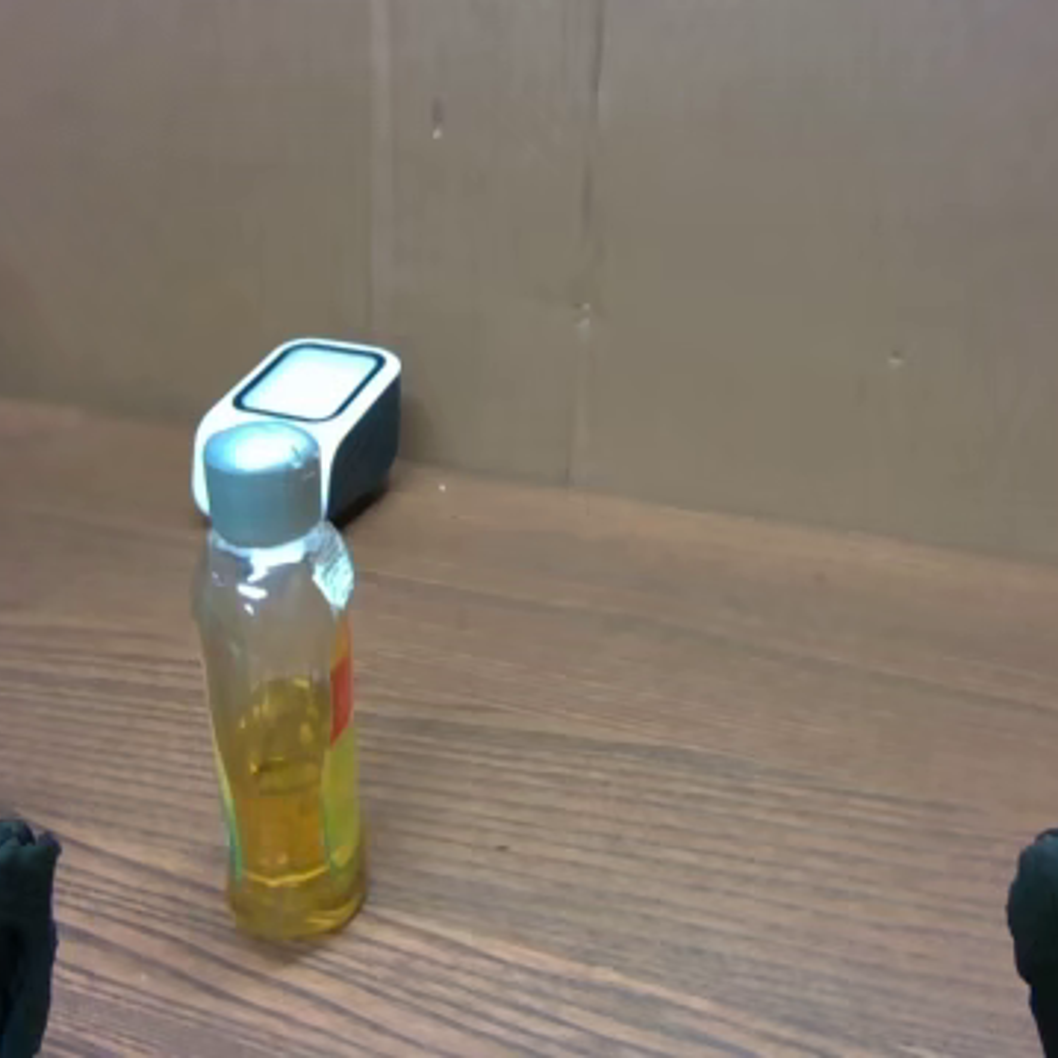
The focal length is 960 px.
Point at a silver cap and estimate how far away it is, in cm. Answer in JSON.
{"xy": [260, 455], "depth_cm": 25.4}
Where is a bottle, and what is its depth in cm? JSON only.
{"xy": [275, 584], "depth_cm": 26.3}
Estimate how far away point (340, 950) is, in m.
0.306
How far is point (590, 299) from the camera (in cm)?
60.8
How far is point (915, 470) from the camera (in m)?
0.593
